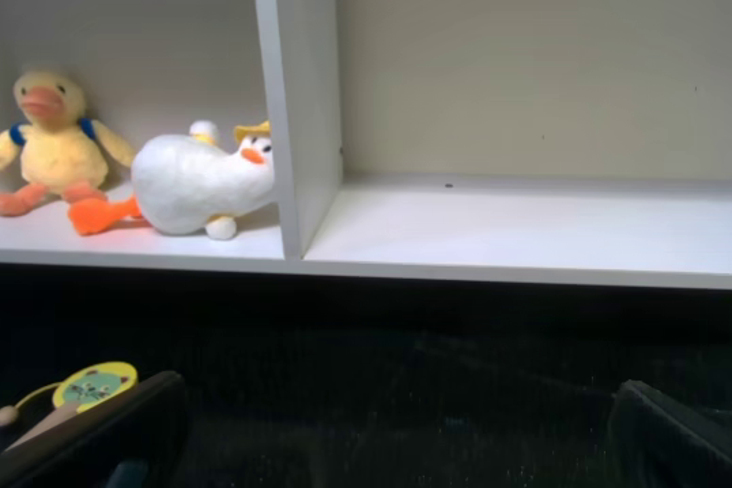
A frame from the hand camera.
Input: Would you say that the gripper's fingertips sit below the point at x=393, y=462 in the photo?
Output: No.
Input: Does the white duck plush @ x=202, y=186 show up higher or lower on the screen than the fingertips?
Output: In the picture, the white duck plush @ x=202, y=186 appears higher than the fingertips.
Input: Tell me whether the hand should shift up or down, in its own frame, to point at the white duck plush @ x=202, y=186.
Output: It's down in the gripper's frame.
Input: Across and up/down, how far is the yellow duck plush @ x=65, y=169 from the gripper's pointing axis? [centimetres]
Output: Move 30.0 centimetres left and 5.0 centimetres down.
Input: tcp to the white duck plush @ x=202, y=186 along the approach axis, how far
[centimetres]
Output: 24.6 centimetres from the fingertips.
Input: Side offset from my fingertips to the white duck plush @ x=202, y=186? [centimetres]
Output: Around 15.7 centimetres left.
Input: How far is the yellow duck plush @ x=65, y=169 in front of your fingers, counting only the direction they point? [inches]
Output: 11.7 inches from the fingertips.
